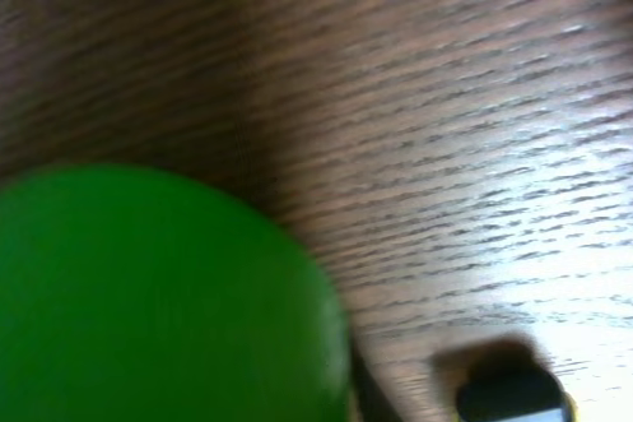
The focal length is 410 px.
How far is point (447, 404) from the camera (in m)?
0.10
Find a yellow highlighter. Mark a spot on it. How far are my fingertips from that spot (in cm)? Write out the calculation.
Where the fingertips would meet: at (311, 379), depth ≈ 9.5 cm
Yellow highlighter: at (517, 420), depth ≈ 8.7 cm
Ahead = object depth - fingertip depth = 8.7 - 9.5 = -0.8 cm
Right of the fingertips ≈ 4.4 cm
Down from the fingertips ≈ 0.6 cm
Distance = √(ahead² + right² + down²) = √((-0.8)² + 4.4² + 0.6²) = 4.5 cm
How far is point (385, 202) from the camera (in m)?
0.07
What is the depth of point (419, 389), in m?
0.10
